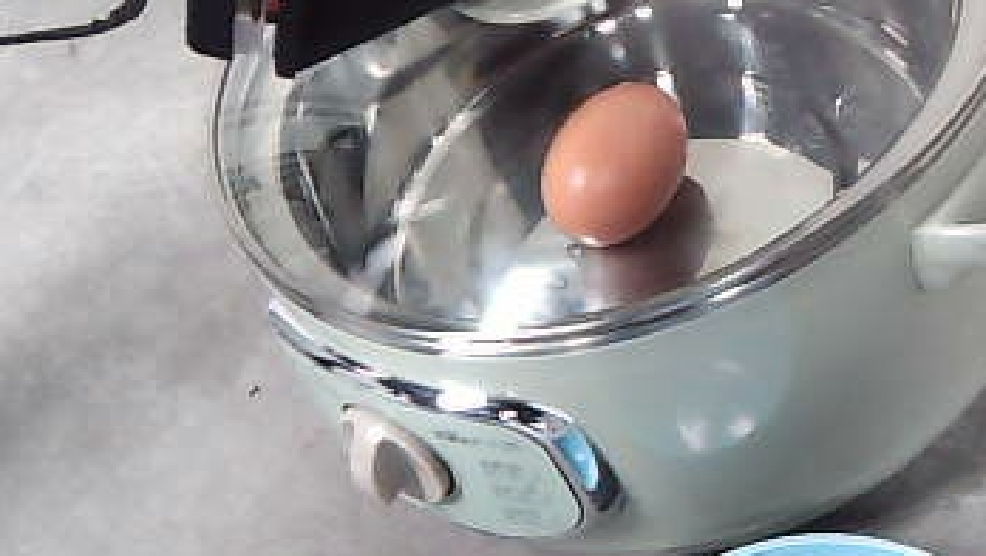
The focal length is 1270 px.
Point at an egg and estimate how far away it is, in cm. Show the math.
Position in the image: (619, 160)
Edges: (578, 239), (655, 86)
Span in the image = √((655 - 578)² + (239 - 86)²) = 171 px
True span ≈ 5.4 cm
Depth = focal length × true span / span in the image = 1270 × 5.4 / 171 = 40.1 cm
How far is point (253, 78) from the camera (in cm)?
42.7
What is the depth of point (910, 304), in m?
0.33
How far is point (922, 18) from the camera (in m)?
0.38
